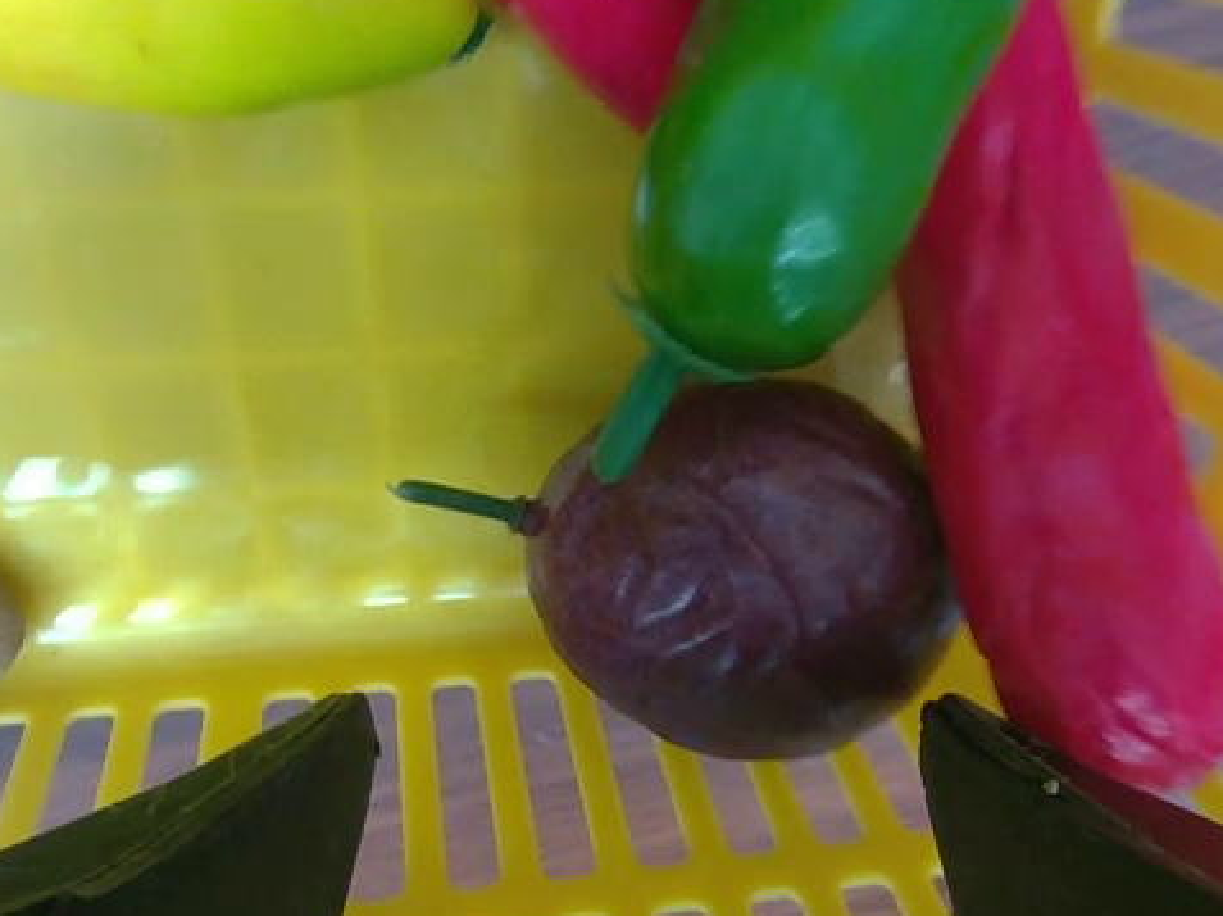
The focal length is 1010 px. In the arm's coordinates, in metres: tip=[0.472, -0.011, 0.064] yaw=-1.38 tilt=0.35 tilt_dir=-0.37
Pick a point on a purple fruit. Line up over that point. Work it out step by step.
Purple fruit: pixel (747, 591)
Spot straight below the gripper: (641, 714)
Offset right in the image ≈ 0.014 m
Offset up in the image ≈ 0.023 m
Image right, in the arm's axes = (cos(yaw), sin(yaw)) = (cos(-1.38), sin(-1.38)) = (0.190, -0.982)
Image up, in the arm's axes = (-sin(yaw), cos(yaw)) = (0.982, 0.190)
Move = offset right × image right + offset up × image up = 0.014 × (0.190, -0.982) + 0.023 × (0.982, 0.190) = (0.025, -0.009) m
New position = tip + move = (0.472, -0.011) + (0.025, -0.009) = (0.497, -0.020) m
Length of the move = √(0.025² + (-0.009)²) = 0.027 m
Lined up to begin with (within 0.02 m)? 0.027 ≥ 0.02, so no
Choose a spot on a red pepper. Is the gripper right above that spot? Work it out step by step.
Red pepper: pixel (1088, 576)
Spot straight below the gripper: (641, 714)
Offset right in the image ≈ 0.047 m
Offset up in the image ≈ 0.035 m
Image right, in the arm's axes = (cos(yaw), sin(yaw)) = (cos(-1.38), sin(-1.38)) = (0.190, -0.982)
Image up, in the arm's axes = (-sin(yaw), cos(yaw)) = (0.982, 0.190)
Move = offset right × image right + offset up × image up = 0.047 × (0.190, -0.982) + 0.035 × (0.982, 0.190) = (0.043, -0.040) m
New position = tip + move = (0.472, -0.011) + (0.043, -0.040) = (0.515, -0.051) m
Length of the move = √(0.043² + (-0.040)²) = 0.059 m
Lined up (within 0.02 m)? 0.059 ≥ 0.02, so no
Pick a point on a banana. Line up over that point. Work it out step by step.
Banana: pixel (149, 37)
Spot straight below the gripper: (641, 714)
Offset right in the image ≈ -0.049 m
Offset up in the image ≈ 0.089 m
Image right, in the arm's axes = (cos(yaw), sin(yaw)) = (cos(-1.38), sin(-1.38)) = (0.190, -0.982)
Image up, in the arm's axes = (-sin(yaw), cos(yaw)) = (0.982, 0.190)
Move = offset right × image right + offset up × image up = -0.049 × (0.190, -0.982) + 0.089 × (0.982, 0.190) = (0.078, 0.065) m
New position = tip + move = (0.472, -0.011) + (0.078, 0.065) = (0.550, 0.054) m
Length of the move = √(0.078² + 0.065²) = 0.102 m
Lined up to begin with (within 0.02 m)? 0.102 ≥ 0.02, so no
